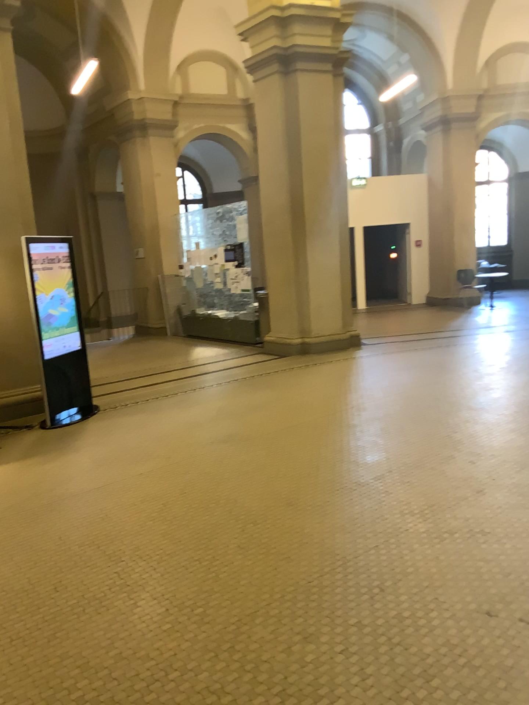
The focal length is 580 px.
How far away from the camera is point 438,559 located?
2.80 metres

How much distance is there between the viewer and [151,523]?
340 cm

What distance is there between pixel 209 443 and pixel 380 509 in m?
1.81

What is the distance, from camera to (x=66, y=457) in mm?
4676

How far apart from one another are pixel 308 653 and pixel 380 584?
1.82ft

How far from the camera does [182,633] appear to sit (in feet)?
7.82

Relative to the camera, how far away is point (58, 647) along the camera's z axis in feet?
7.73

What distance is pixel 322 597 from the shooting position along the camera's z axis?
2561mm

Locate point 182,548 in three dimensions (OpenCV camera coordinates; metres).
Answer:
(-0.43, 1.08, 3.08)

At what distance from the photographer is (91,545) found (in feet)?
10.5

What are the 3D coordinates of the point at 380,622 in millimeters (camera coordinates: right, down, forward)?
(476, 1131, 2371)

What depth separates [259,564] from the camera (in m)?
2.87

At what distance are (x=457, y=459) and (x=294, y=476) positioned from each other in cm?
113

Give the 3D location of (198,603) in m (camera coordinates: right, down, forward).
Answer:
(-0.29, 1.15, 2.58)

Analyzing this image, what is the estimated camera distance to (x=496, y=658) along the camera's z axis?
7.00 feet
